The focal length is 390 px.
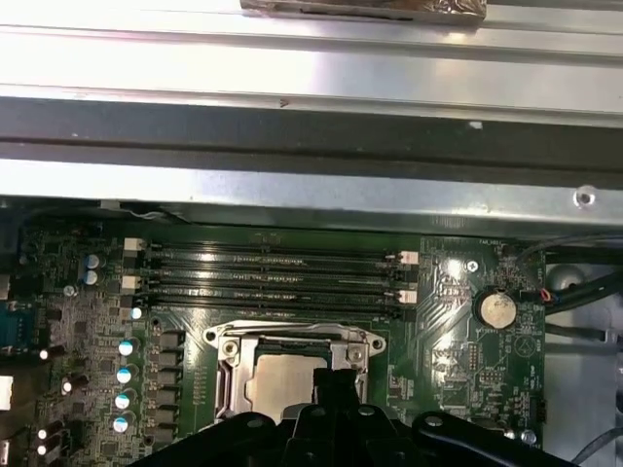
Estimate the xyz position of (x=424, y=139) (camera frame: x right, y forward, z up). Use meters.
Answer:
(0.022, 0.072, 0.018)

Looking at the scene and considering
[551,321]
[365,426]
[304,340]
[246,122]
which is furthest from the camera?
[551,321]

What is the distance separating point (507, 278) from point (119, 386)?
9.00 inches

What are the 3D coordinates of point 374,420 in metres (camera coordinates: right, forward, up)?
(0.019, 0.110, -0.052)

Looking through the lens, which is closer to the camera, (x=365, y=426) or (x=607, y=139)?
(x=607, y=139)

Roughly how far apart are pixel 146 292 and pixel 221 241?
4.9 cm

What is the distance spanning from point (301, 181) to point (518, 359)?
20.5cm

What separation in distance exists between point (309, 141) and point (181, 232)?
0.165 metres

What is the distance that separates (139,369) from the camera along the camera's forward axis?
21.6cm

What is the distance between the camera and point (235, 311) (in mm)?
218

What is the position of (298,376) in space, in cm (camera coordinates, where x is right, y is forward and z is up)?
(-0.6, 20.8, -7.5)

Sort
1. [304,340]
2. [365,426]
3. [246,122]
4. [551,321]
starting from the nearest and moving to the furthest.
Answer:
[246,122]
[365,426]
[304,340]
[551,321]

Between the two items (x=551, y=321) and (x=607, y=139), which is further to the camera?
(x=551, y=321)

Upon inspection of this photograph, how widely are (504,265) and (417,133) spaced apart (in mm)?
178

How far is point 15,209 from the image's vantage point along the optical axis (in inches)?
6.81

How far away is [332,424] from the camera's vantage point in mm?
106

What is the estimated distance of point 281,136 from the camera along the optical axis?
72 millimetres

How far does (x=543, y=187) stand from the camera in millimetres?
73

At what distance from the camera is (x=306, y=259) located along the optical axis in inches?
8.60

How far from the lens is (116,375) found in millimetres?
216

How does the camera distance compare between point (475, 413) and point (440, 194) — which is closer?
point (440, 194)

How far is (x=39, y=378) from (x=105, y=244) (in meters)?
0.080

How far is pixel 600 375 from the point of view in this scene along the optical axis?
23.0cm
